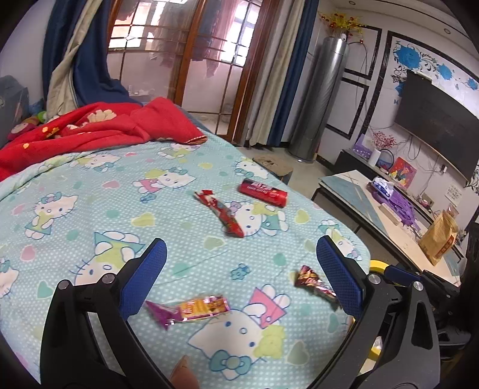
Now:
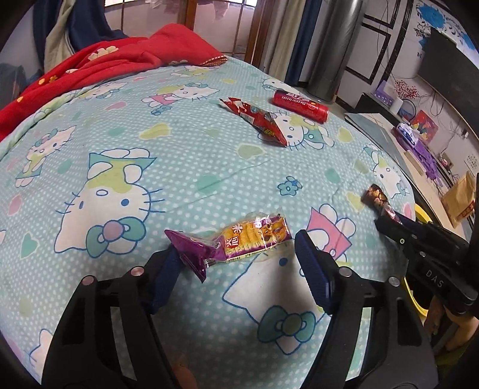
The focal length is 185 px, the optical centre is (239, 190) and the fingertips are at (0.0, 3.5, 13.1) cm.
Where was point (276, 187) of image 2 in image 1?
[229, 273]
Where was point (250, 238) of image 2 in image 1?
[200, 309]
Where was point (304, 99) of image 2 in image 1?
[266, 187]
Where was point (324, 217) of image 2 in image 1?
[264, 294]
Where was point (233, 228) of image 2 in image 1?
[187, 303]
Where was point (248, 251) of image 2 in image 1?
[198, 317]
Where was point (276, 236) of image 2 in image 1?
[218, 309]
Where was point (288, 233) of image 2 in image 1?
[226, 307]
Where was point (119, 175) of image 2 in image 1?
[117, 254]
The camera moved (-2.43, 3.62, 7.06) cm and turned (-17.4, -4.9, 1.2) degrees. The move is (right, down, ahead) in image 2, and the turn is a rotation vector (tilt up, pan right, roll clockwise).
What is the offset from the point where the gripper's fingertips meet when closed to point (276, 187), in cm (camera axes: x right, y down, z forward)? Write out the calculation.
Same point in image 1: (229, 273)
Lens distortion: small
Corrected for the turn = (229, 273) rotated by (17.4, 4.9, -1.2) degrees = (246, 212)
Disparity in x = 246 - 276 = -30 px
Pixels from centre = 246 - 239 = 7 px
Depth = (focal length * move right - pixels from centre * move ahead) / disparity = (185 * (-2.43) - 7 * 7.06) / (-30) = (-449.55 - 49.42) / (-30) = -498.97 / (-30) = 16.6 cm
Right of the camera = (x - centre x) * depth / focal length = (276 - 239) * 16.6 / 185 = 3.3 cm
Down from the camera = (y - centre y) * depth / focal length = (187 - 190) * 16.6 / 185 = -0.3 cm
From the fingertips = (right, down, depth) - fingertips = (3.3, -0.3, 16.6) - (0.0, 3.5, 13.1) = (3.3, -3.8, 3.5) cm
Between the fingers? no
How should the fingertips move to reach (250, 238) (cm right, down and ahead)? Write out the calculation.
Same point in image 1: (200, 309)
Lens distortion: too large to triangulate
Depth by eye: about 11.7 cm
Right of the camera = (x - centre x) * depth / focal length = (250 - 239) * 11.7 / 185 = 0.7 cm
Down from the camera = (y - centre y) * depth / focal length = (238 - 190) * 11.7 / 185 = 3.0 cm
From the fingertips = (right, down, depth) - fingertips = (0.7, 3.0, 11.7) - (0.0, 3.5, 13.1) = (0.7, -0.5, -1.4) cm
Between the fingers? yes
